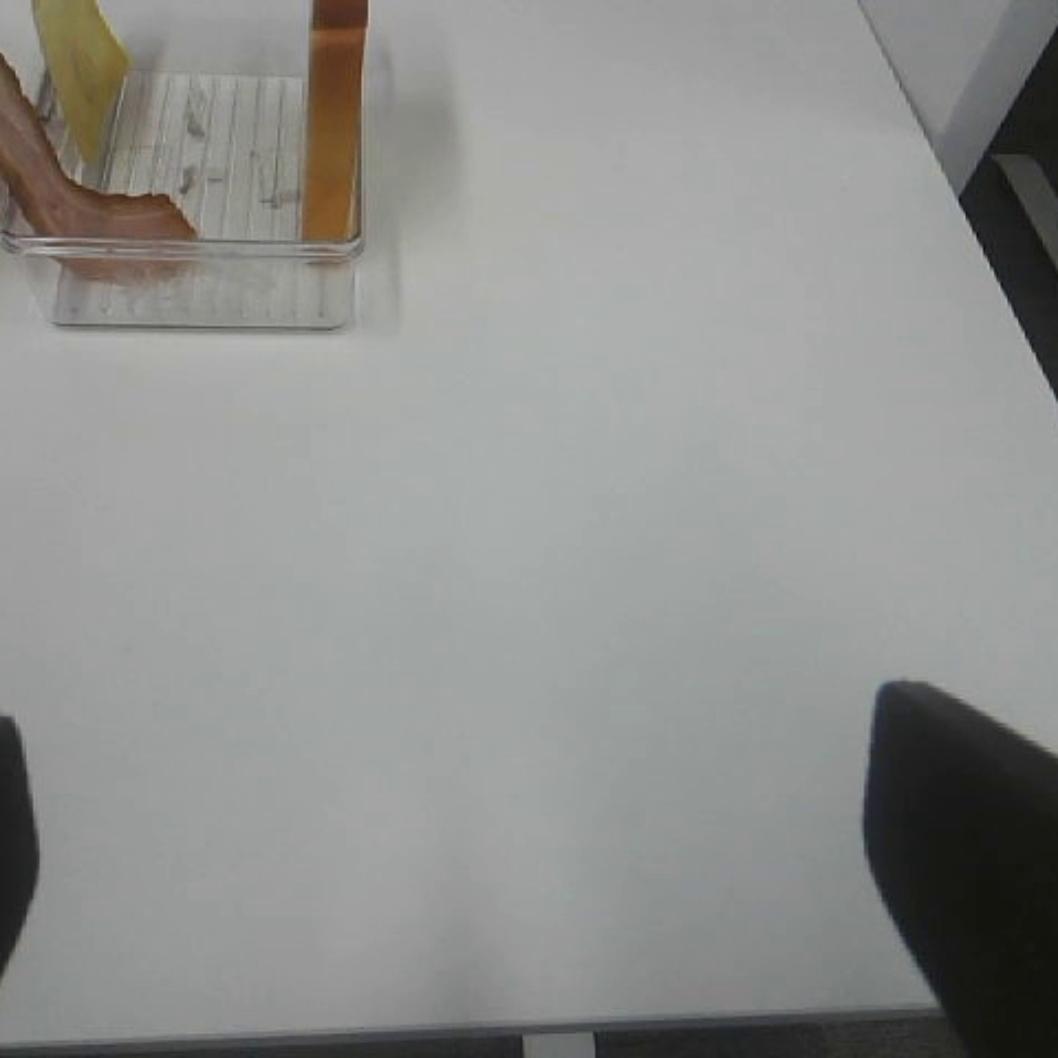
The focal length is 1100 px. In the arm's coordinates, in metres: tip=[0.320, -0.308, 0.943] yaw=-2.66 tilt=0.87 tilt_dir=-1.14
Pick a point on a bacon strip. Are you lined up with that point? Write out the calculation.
Bacon strip: at (60, 208)
Where the gripper would land if lowered vertically: (369, 976)
Error right in the image ≈ -0.126 m
Error up in the image ≈ 0.273 m
Image right, in the arm's axes = (cos(yaw), sin(yaw)) = (cos(-2.66), sin(-2.66)) = (-0.886, -0.463)
Image up, in the arm's axes = (-sin(yaw), cos(yaw)) = (0.463, -0.886)
Move = error right × image right + error up × image up = -0.126 × (-0.886, -0.463) + 0.273 × (0.463, -0.886) = (0.238, -0.184) m
Target = tip + move = (0.320, -0.308) + (0.238, -0.184) = (0.558, -0.492) m
Distance to move = √(0.238² + (-0.184)²) = 0.301 m
Lined up (within 0.02 m)? 0.301 ≥ 0.02, so no
